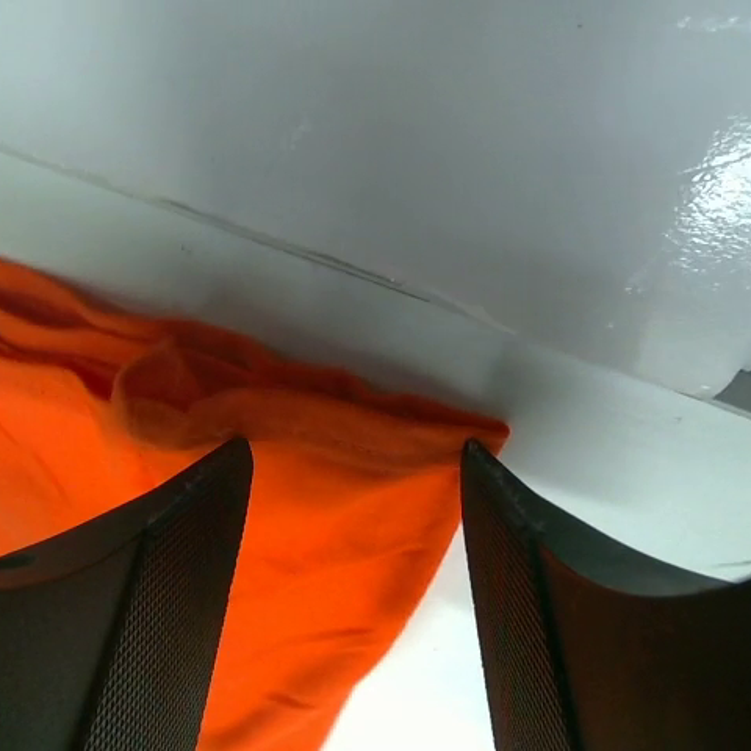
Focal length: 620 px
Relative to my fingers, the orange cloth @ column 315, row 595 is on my left.
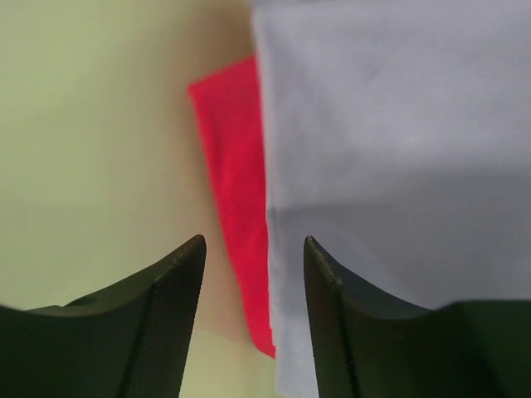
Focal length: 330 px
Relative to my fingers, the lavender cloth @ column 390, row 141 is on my right.
